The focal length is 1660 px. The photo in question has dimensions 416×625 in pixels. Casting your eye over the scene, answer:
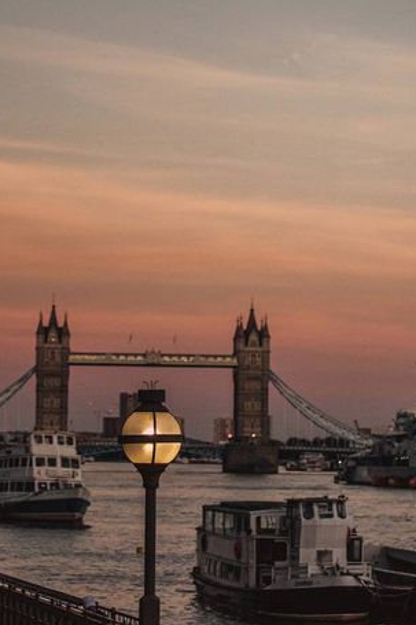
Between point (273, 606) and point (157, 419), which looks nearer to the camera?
point (157, 419)

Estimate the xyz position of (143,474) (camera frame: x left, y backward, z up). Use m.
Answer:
(0.68, -17.38, -1.70)

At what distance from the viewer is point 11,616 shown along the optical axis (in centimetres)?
3012

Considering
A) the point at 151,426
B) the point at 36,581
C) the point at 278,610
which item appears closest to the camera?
the point at 151,426

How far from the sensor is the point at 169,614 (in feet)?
202

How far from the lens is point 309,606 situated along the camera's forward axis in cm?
5828

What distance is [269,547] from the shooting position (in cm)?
6224

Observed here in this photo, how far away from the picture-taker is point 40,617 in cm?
2925

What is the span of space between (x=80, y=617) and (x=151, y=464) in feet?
33.1

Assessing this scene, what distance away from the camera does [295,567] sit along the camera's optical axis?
60059 mm

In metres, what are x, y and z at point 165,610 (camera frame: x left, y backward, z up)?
(1.64, -63.82, -11.46)

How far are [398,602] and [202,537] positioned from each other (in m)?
11.4

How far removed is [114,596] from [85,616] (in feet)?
136

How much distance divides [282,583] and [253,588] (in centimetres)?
159

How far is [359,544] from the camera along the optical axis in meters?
62.4

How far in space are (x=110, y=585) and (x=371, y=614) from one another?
1726 cm

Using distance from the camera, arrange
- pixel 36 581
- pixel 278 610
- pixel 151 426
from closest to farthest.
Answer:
pixel 151 426, pixel 278 610, pixel 36 581

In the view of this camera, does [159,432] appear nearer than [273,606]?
Yes

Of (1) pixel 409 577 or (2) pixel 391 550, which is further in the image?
(2) pixel 391 550

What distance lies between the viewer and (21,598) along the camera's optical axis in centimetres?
3021

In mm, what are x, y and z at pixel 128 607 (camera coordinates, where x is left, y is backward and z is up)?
(2984, -62182, -11065)

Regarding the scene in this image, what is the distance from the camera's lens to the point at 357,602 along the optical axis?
58.1 metres

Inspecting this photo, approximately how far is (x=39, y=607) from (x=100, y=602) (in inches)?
1422
